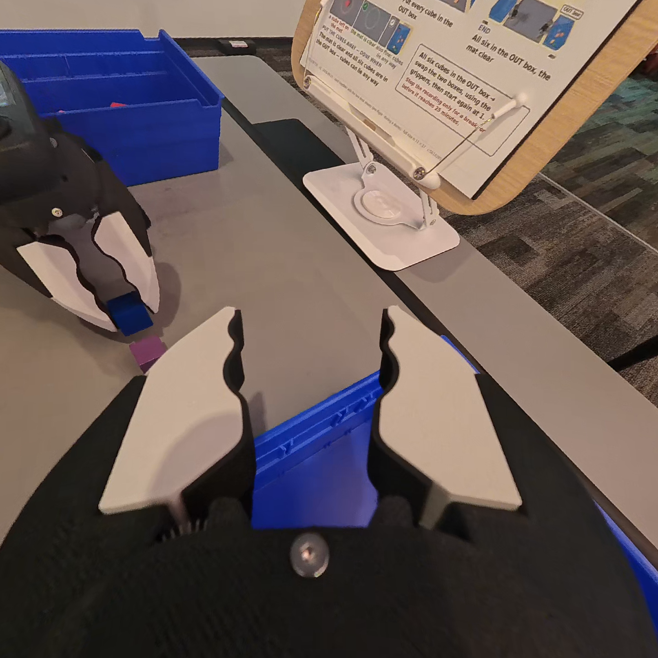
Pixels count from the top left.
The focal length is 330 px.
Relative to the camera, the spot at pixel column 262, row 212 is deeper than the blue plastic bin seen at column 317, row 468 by 167 mm.
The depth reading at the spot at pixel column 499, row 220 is 1919 mm.
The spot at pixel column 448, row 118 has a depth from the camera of 307 mm.
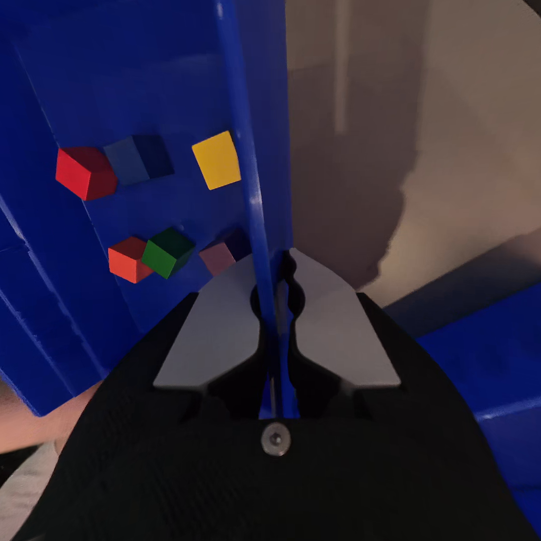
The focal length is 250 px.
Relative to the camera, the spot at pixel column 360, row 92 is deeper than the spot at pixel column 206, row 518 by 136 mm.
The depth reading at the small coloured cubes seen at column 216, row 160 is 138 mm.
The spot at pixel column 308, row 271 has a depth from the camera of 109 mm.
